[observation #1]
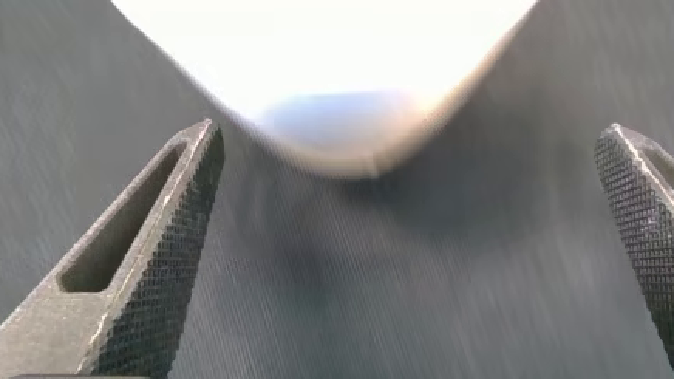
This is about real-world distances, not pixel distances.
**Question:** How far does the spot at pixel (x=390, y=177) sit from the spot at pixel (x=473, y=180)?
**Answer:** 0.027 metres

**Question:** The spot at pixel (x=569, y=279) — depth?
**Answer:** 0.152 metres

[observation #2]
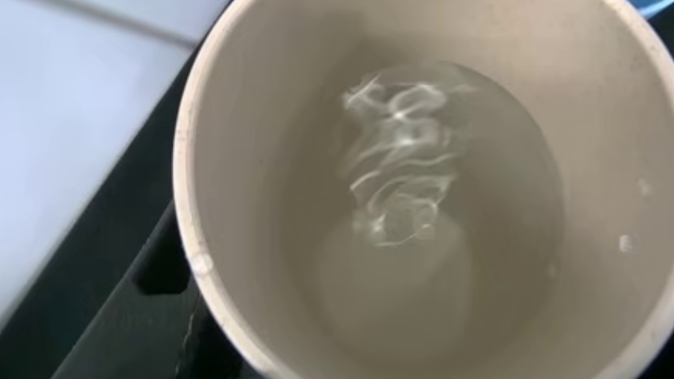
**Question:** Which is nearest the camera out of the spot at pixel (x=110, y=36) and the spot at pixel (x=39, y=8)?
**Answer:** the spot at pixel (x=39, y=8)

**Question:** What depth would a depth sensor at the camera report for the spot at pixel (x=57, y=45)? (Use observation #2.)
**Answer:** 0.282 metres

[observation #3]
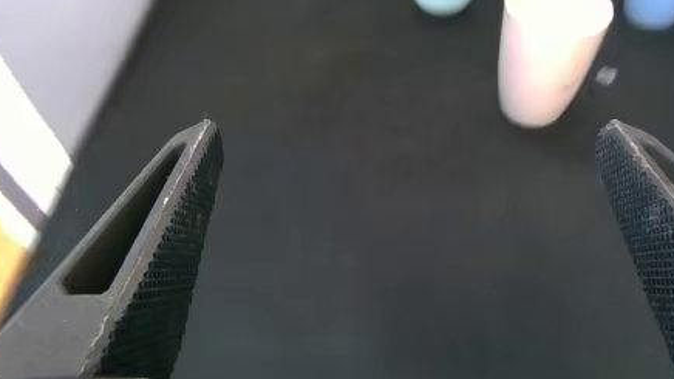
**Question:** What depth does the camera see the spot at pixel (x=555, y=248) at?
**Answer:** 0.341 metres

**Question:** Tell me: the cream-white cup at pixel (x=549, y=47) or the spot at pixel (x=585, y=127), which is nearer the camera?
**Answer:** the cream-white cup at pixel (x=549, y=47)

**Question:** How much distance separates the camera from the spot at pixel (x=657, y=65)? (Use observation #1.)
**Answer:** 0.164 metres

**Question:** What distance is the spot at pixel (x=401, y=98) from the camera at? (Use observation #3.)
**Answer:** 0.456 metres

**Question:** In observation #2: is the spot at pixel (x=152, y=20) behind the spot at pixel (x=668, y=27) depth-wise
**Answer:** yes

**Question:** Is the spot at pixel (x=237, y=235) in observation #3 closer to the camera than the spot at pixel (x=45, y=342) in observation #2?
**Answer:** yes

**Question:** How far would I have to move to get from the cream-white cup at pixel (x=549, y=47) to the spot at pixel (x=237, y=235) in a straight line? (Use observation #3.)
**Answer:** 0.263 metres

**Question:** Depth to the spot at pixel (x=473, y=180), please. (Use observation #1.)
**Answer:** 0.161 metres

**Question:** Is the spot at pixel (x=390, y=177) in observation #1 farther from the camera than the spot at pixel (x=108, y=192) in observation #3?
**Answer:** no

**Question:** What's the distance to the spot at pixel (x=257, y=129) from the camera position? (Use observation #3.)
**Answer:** 0.446 metres

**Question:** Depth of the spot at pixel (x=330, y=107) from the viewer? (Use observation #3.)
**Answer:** 0.456 metres

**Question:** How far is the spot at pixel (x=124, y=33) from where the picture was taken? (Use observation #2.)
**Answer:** 0.307 metres

